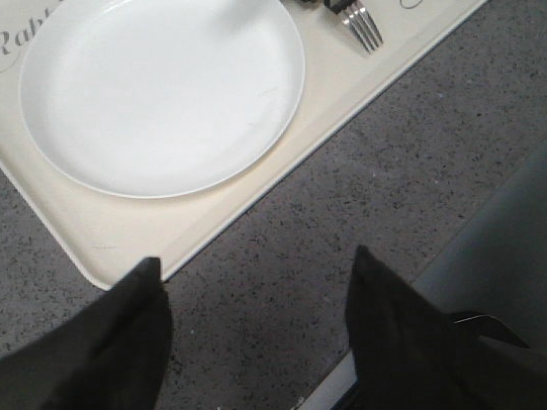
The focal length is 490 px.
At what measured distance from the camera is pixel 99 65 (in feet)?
1.108

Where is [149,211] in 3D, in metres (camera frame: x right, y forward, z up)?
(-0.075, 0.299, -0.004)

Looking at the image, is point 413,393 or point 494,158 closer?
point 413,393

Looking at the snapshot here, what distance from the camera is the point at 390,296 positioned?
0.317ft

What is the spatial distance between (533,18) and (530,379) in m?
0.346

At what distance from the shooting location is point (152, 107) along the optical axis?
0.324 meters

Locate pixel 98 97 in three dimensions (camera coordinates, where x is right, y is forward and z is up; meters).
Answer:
(-0.117, 0.328, 0.072)

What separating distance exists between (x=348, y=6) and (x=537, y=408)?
31.2 cm

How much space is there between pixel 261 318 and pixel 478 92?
0.662ft

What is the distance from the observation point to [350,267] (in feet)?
0.935

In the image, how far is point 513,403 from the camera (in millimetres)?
67

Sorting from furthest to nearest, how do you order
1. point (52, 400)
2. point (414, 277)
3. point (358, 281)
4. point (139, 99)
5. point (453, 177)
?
point (139, 99)
point (453, 177)
point (414, 277)
point (358, 281)
point (52, 400)

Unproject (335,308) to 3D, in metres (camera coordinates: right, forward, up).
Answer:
(0.034, 0.277, -0.057)

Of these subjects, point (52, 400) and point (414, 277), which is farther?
point (414, 277)

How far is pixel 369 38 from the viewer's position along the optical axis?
33.6 cm

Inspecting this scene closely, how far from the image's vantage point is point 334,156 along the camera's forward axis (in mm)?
311

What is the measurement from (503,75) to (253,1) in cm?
17.6

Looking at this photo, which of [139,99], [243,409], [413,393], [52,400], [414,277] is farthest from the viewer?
[139,99]

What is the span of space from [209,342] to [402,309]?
0.648ft

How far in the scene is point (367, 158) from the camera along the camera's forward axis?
0.310 m

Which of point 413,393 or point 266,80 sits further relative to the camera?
point 266,80

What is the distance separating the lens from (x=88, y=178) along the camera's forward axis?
0.987 feet

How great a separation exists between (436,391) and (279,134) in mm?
234
